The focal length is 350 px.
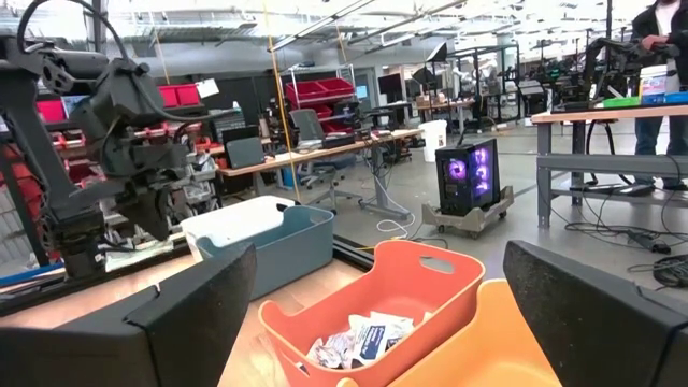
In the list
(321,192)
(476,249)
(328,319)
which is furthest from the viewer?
(321,192)

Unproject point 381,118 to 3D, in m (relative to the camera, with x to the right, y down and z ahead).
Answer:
(0.425, -0.901, 4.115)

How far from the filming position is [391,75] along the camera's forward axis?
480.1cm

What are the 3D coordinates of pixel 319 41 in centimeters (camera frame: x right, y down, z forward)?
(-35.8, -217.2, 490.2)

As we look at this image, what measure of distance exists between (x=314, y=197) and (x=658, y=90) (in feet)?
9.593

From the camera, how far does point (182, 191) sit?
1917mm

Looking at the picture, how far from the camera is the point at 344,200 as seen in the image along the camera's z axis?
367.8 cm

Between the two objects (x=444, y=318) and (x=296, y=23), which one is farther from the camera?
(x=296, y=23)

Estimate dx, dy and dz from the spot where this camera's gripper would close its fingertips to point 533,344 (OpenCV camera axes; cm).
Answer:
(15.8, 11.5, 19.9)

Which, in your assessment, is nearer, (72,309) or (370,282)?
(370,282)

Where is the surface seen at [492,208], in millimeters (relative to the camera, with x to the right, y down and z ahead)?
(1014, 89, 2382)

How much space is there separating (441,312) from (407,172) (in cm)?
409.8

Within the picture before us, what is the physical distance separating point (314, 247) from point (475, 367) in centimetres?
29.8

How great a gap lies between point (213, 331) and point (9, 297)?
80.0 centimetres

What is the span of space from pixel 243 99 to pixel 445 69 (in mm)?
2862

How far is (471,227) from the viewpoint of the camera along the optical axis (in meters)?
2.314

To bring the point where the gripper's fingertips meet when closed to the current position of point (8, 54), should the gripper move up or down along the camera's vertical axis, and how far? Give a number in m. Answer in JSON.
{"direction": "up", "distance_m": 0.216}

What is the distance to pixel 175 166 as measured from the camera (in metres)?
0.496

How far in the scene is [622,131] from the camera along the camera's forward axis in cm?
364.5

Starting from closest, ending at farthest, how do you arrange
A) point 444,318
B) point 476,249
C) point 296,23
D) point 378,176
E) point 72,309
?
point 444,318 < point 72,309 < point 476,249 < point 378,176 < point 296,23

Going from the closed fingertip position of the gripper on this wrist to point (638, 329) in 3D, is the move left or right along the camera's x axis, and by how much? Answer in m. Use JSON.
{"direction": "right", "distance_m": 0.043}

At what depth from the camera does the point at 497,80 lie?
4.824 m

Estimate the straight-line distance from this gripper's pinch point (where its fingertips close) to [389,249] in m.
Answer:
0.330

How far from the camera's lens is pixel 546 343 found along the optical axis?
0.285ft

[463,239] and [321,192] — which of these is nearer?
[463,239]

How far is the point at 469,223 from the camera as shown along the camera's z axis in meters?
2.316

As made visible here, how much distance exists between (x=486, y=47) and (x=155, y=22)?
4.325 meters
